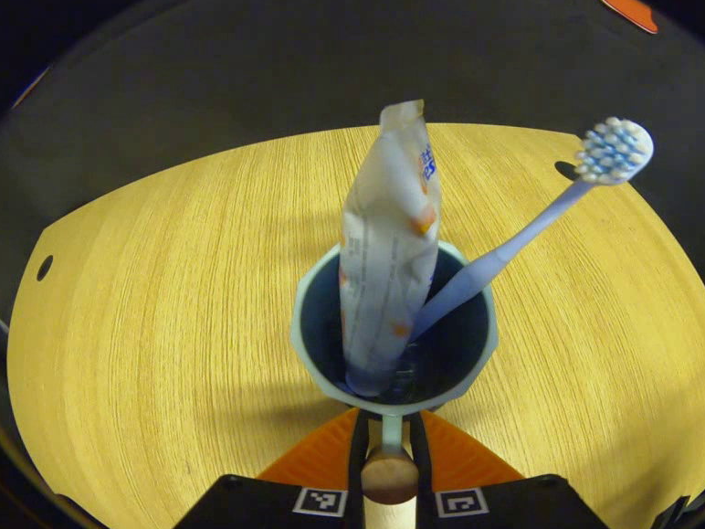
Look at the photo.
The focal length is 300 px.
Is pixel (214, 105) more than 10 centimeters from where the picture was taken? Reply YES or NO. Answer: YES
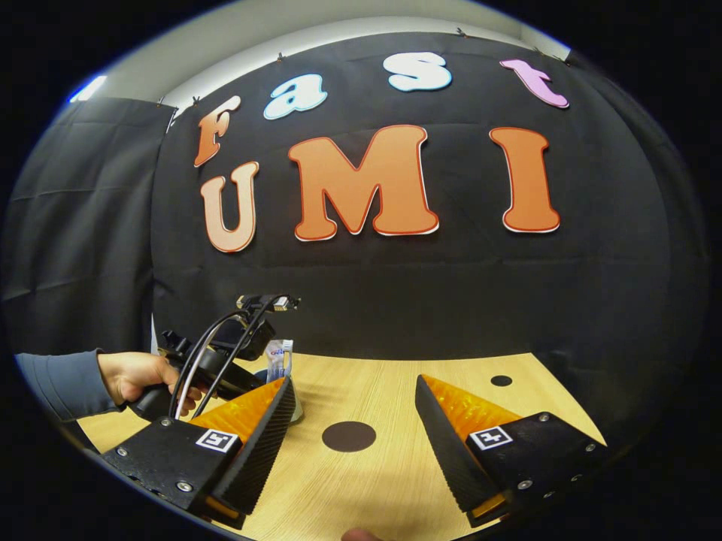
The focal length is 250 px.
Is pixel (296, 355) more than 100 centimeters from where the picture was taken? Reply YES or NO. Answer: NO
